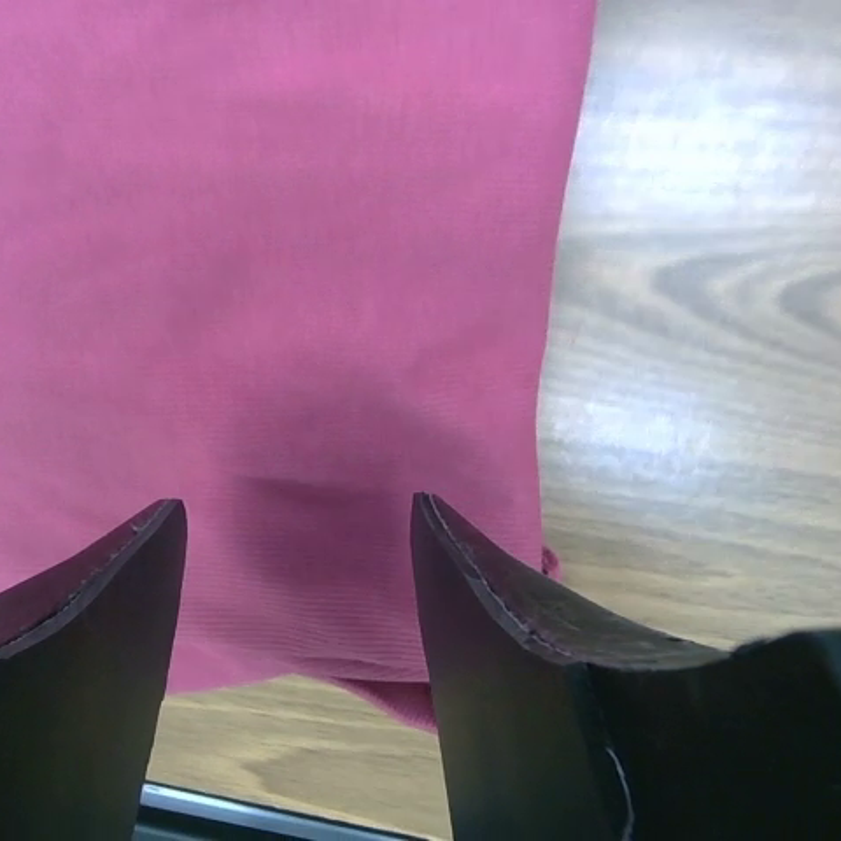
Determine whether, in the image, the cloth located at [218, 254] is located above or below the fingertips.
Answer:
The cloth located at [218, 254] appears above the fingertips in the image.
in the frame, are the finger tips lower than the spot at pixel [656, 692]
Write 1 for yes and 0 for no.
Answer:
0.
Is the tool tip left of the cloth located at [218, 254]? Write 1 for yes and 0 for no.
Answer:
0
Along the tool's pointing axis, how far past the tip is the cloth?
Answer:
5.1cm in the pointing direction.
